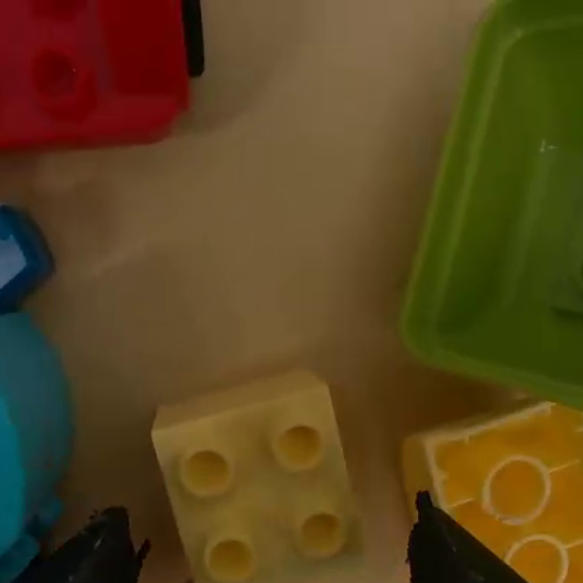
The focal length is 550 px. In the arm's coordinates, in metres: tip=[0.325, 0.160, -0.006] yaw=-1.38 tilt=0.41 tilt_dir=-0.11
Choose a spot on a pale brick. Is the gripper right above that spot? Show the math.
Pale brick: pixel (264, 505)
Where the gripper would land: (265, 527)
Offset right in the picture ≈ 0.000 m
Offset up in the picture ≈ 0.004 m
Picture right, in the arm's axes = (cos(yaw), sin(yaw)) = (cos(-1.38), sin(-1.38)) = (0.190, -0.982)
Picture up, in the arm's axes = (-sin(yaw), cos(yaw)) = (0.982, 0.190)
Move = offset right * picture right + offset up * picture up = 0.000 * (0.190, -0.982) + 0.004 * (0.982, 0.190) = (0.004, 0.001) m
Goal = tip + move = (0.325, 0.160) + (0.004, 0.001) = (0.329, 0.161) m
Distance to move = sqrt(0.004^2 + 0.001^2) = 0.004 m
Lined up (within 0.02 m)? 0.004 < 0.02, so yes
